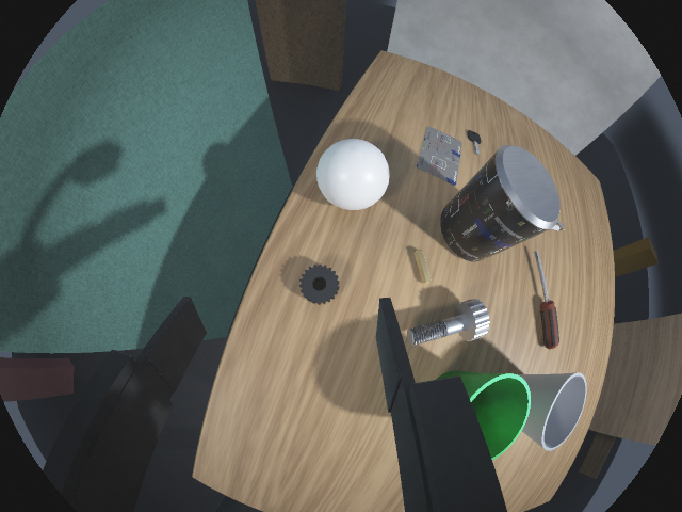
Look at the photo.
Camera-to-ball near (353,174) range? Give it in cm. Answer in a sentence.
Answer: In this image, the depth of the ball near (353,174) is roughly 16.9 cm.
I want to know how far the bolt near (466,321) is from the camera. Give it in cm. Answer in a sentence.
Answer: The scene depth at the bolt near (466,321) is 17.7 cm.
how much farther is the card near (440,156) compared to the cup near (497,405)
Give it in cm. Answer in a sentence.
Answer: From the viewpoint, the card near (440,156) is farther than the cup near (497,405) by approximately 11.0 cm.
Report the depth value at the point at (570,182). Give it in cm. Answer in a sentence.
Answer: In this image, the depth of the point at (570,182) is roughly 27.2 cm.
